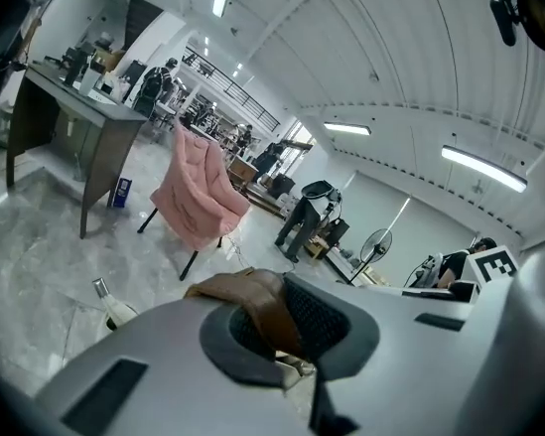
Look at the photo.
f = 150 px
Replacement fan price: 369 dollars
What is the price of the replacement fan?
369 dollars
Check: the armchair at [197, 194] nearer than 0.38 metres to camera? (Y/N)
N
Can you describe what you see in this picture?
A tilted wide-angle view shows a bright indoor workspace with a pink chair on a shiny grey floor, a dark desk, a standing fan and people in the background, with a brown strap-like item on a grey surface up close.
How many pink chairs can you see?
One
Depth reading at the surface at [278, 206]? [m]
4.53
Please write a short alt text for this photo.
Tilted fisheye view of a busy indoor workspace with a white ceiling and a glossy grey floor.
